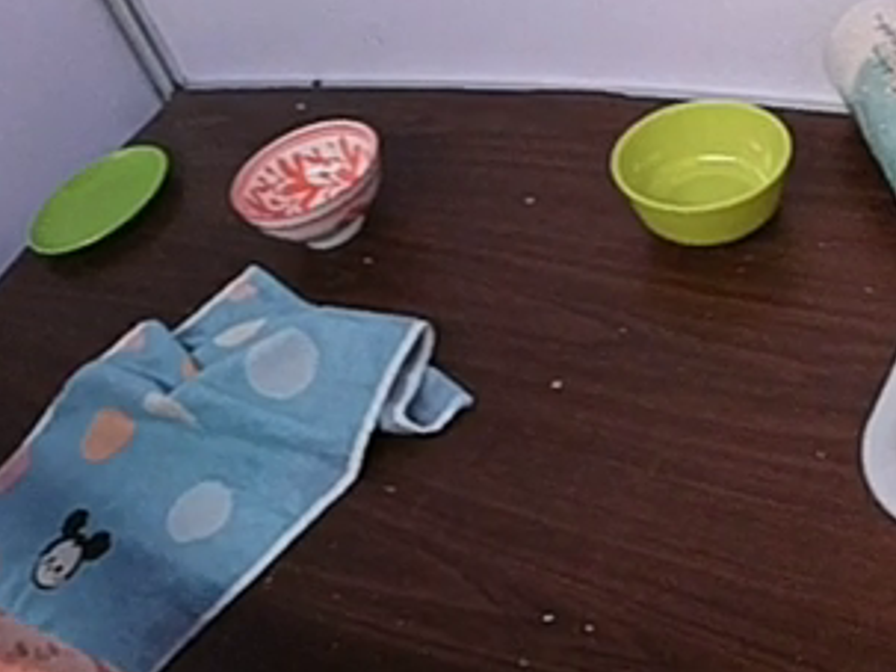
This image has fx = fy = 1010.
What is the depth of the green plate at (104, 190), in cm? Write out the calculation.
Physical size ≈ 15.2 cm
Edge pixels: (32, 248), (164, 153)
Apparent size = sqrt((164 - 32)^2 + (248 - 153)^2) = 163 px
Depth = focal length * physical size / apparent size = 1010 * 15.2 / 163 = 94.2 cm
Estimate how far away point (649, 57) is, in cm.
72.6
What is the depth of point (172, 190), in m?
0.893
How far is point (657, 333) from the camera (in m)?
0.567
